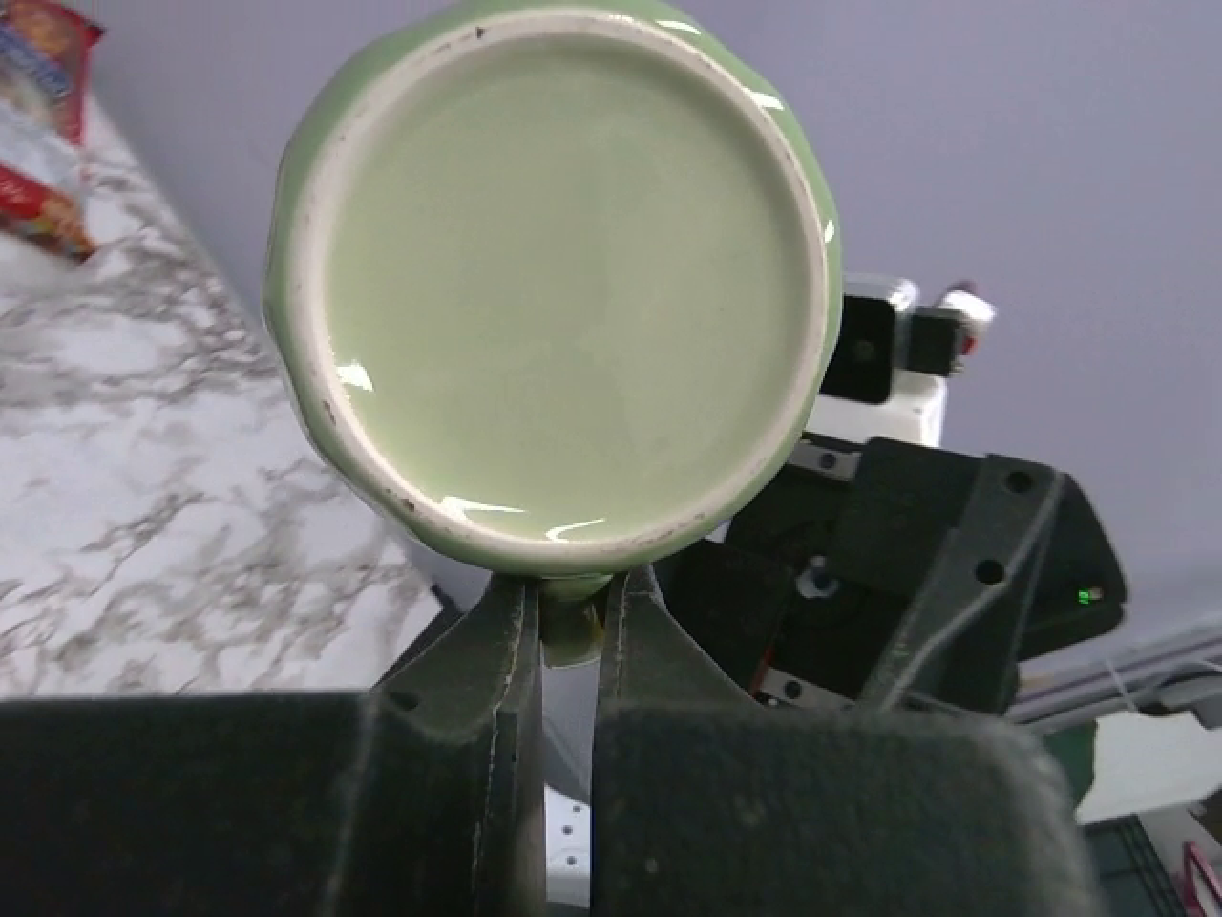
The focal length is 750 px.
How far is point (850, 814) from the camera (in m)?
0.031
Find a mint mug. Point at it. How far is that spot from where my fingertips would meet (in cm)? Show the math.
Where the fingertips would meet: pixel (584, 562), depth ≈ 14.9 cm
Mint mug: pixel (554, 287), depth ≈ 9.9 cm
Forward = object depth − fingertip depth = 9.9 − 14.9 = -5.0 cm
Right of the fingertips ≈ -0.2 cm
Down from the fingertips ≈ -4.3 cm
Straight-line distance = √(forward² + right² + down²) = √((-5.0)² + (-0.2)² + (-4.3)²) = 6.6 cm
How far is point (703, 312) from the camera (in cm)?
10.2
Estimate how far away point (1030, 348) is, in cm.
57.3
